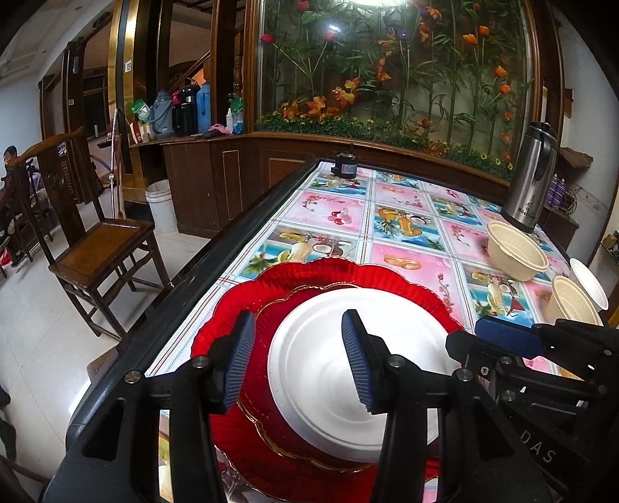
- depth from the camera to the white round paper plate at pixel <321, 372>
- Maybe 14.9 centimetres.
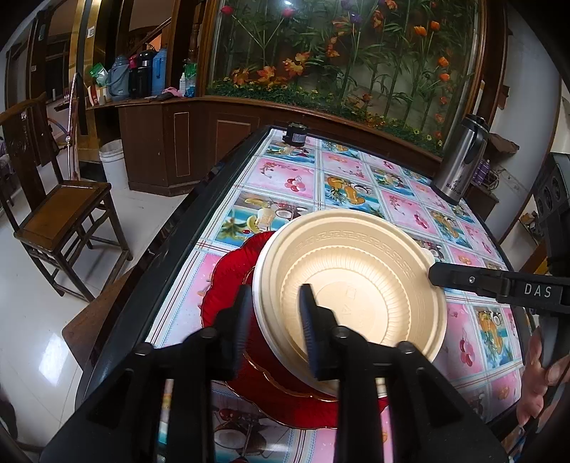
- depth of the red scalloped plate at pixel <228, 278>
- Maybe 18.2 centimetres.
